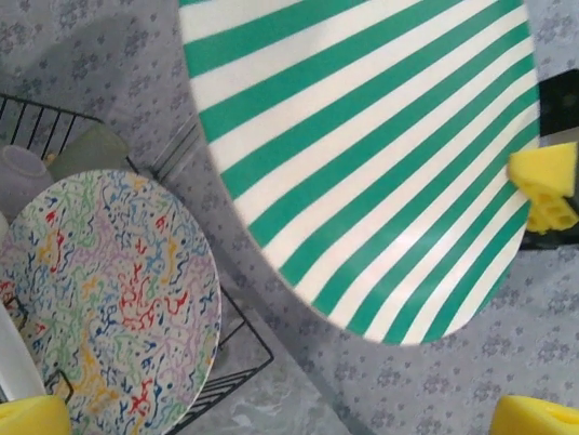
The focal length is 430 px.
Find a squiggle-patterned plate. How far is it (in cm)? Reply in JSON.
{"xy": [106, 264], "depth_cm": 38.5}
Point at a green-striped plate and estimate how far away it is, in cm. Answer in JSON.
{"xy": [365, 123], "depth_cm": 18.4}
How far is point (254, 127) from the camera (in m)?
0.149
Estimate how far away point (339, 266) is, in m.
0.173
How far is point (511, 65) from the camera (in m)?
0.258
